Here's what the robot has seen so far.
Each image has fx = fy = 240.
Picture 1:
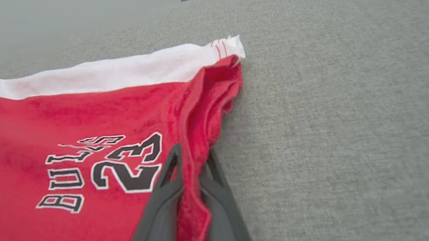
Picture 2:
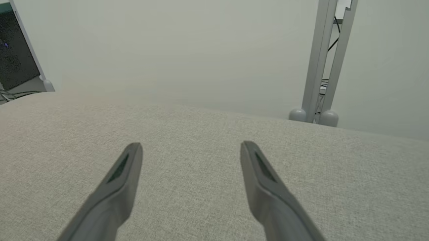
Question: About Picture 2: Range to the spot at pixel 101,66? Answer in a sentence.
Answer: Measured from the camera, the spot at pixel 101,66 is 802 millimetres away.

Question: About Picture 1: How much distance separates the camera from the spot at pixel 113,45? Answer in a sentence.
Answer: From the look of it, the spot at pixel 113,45 is 247 millimetres from the camera.

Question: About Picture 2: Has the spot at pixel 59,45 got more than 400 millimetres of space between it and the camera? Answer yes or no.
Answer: Yes.

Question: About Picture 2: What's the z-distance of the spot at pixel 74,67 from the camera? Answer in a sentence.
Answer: Relative to the camera, the spot at pixel 74,67 sits at a depth of 848 millimetres.

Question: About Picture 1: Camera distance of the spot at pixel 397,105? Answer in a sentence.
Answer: The spot at pixel 397,105 has a depth from the camera of 129 millimetres.

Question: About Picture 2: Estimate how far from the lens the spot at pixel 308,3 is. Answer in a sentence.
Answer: The distance from the camera to the spot at pixel 308,3 is 522 millimetres.

